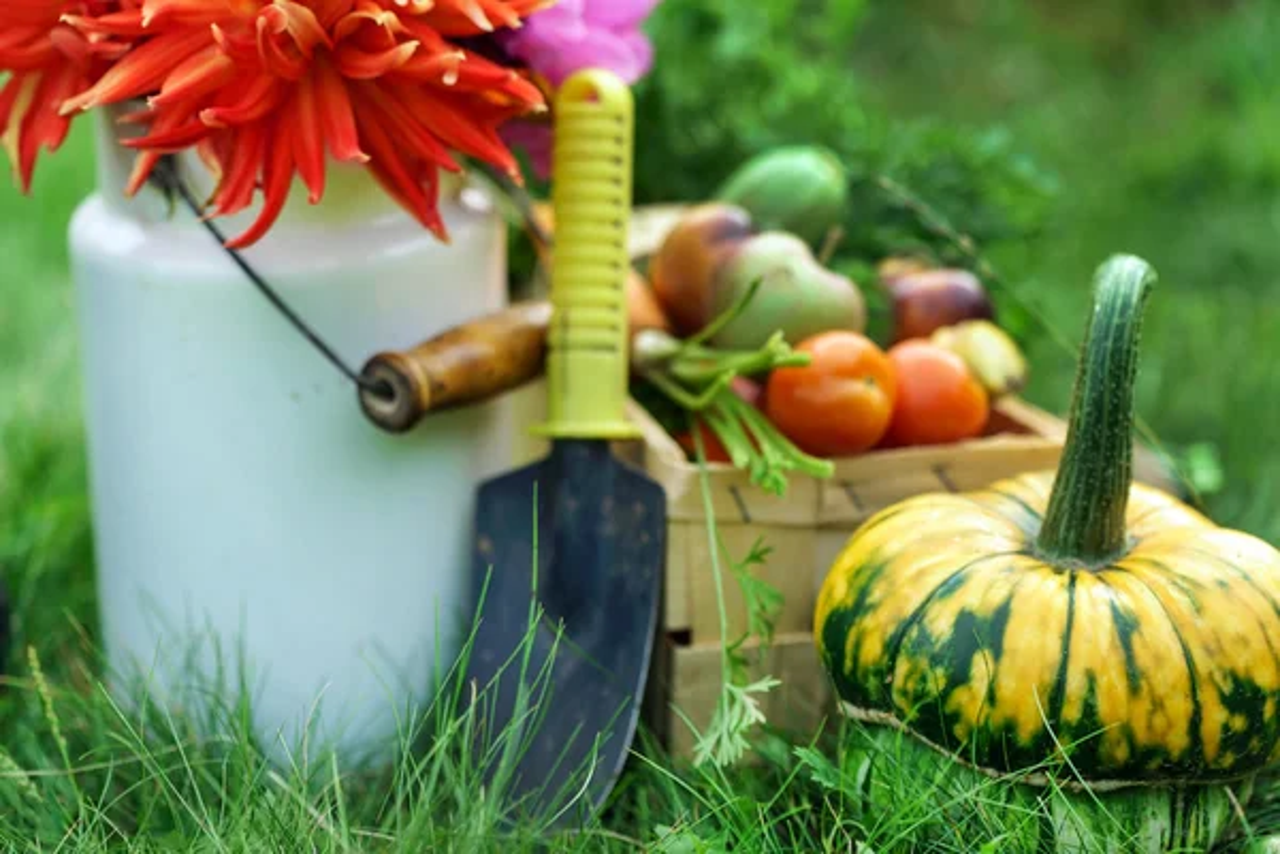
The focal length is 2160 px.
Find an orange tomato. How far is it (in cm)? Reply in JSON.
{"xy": [833, 396], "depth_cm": 91.2}
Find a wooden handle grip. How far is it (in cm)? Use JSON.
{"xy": [457, 366], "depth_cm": 90.0}
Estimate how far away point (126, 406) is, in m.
0.92
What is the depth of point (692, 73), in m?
1.23
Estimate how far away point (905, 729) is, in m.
0.81
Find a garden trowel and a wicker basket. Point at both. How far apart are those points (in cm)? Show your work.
Garden trowel: at (570, 507), depth ≈ 93.1 cm
Wicker basket: at (786, 539), depth ≈ 92.5 cm
Offset in the image plane ≈ 9.3 cm
Depth offset = 93.1 − 92.5 = 0.6 cm
Total distance = √(offset in the image plane² + depth offset²) = √(9.3² + 0.6²) = 9.3 cm
